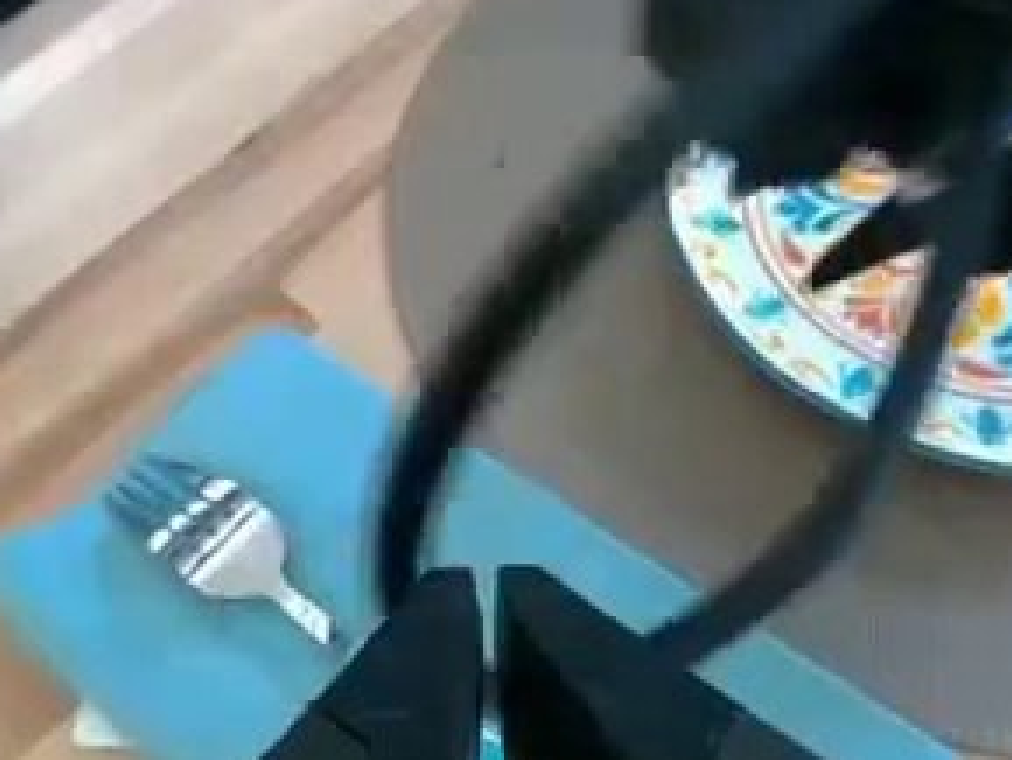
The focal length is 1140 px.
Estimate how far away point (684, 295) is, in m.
0.358
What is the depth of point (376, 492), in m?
0.328
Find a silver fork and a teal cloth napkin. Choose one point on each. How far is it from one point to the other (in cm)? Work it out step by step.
Silver fork: pixel (183, 509), depth ≈ 32.9 cm
Teal cloth napkin: pixel (201, 670), depth ≈ 30.7 cm
Gap in the image plane ≈ 4.3 cm
Depth gap = 32.9 - 30.7 = 2.2 cm
Total distance = √(gap in the image plane² + depth gap²) = √(4.3² + 2.2²) = 4.8 cm
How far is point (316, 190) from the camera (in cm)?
40.3
